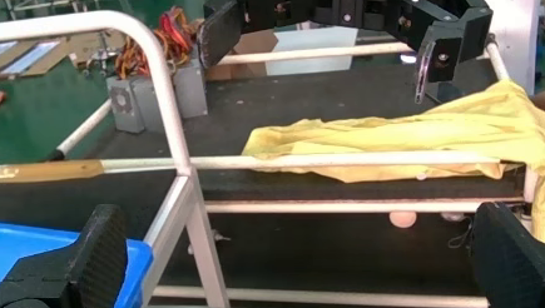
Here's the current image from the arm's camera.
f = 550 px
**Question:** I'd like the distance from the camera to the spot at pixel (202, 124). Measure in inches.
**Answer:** Roughly 56.6 inches.

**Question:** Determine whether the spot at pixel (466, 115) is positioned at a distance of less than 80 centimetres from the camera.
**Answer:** no

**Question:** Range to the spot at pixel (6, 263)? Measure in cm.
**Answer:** Roughly 57.8 centimetres.

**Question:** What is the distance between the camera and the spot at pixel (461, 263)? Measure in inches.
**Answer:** About 55.1 inches from the camera.

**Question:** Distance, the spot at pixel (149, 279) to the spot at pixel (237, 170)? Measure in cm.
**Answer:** The distance is about 61.6 centimetres.

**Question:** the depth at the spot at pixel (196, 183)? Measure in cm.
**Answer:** The camera is 82.6 centimetres from the spot at pixel (196, 183).

